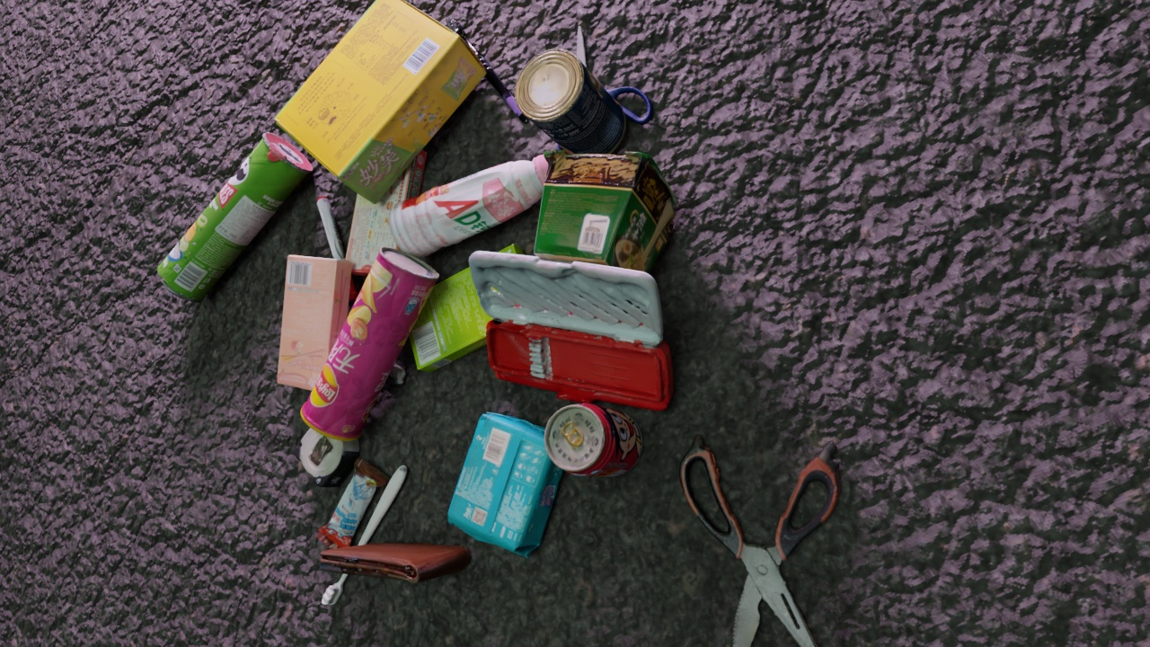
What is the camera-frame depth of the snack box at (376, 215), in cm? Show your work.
Edge pixels: (419, 153), (366, 274)
Physical span across the line of sight ≈ 15.7 cm
Apparent span = √((419 - 366)² + (274 - 153)²) = 132 px
Focal length ≈ 820 px
Distance from the camera = focal length · physical span / apparent span = 820 · 15.7 / 132 = 97.5 cm
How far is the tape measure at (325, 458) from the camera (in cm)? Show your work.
Edge pixels: (298, 456), (358, 456)
Physical span across the line of sight ≈ 6.9 cm
Apparent span = 358 - 298 = 60 px
Distance from the camera = focal length · physical span / apparent span = 820 · 6.9 / 60 = 94.3 cm
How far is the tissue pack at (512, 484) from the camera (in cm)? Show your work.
Edge pixels: (528, 421), (487, 543)
Physical span across the line of sight ≈ 12.9 cm
Apparent span = √((528 - 487)² + (543 - 421)²) = 129 px
Distance from the camera = focal length · physical span / apparent span = 820 · 12.9 / 129 = 82.0 cm
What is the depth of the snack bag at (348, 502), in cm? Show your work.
Edge pixels: (375, 465), (330, 545)
Physical span across the line of sight ≈ 10.3 cm
Apparent span = √((375 - 330)² + (545 - 465)²) = 92 px
Distance from the camera = focal length · physical span / apparent span = 820 · 10.3 / 92 = 91.8 cm
